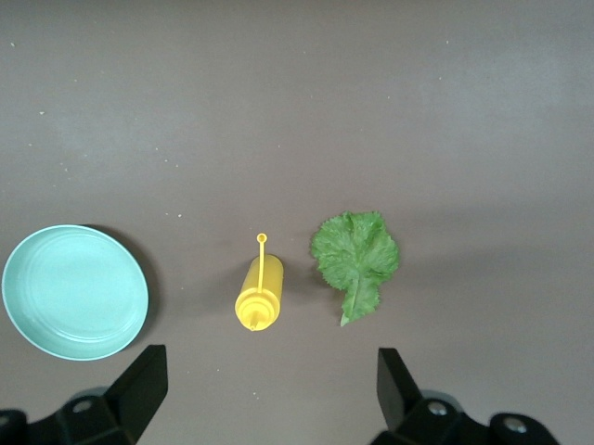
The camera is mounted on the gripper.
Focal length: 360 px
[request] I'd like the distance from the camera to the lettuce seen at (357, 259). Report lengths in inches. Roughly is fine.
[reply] Its depth is about 20 inches.
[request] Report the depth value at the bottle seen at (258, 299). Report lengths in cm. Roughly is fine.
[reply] It's roughly 37 centimeters from the lens.
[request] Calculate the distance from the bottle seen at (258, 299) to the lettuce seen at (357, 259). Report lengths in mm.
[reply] Estimated: 186 millimeters.
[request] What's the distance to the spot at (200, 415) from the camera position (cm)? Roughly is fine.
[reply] Looks like 56 centimeters.
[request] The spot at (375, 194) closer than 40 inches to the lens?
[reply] Yes
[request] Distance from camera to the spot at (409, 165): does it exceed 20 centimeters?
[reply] Yes
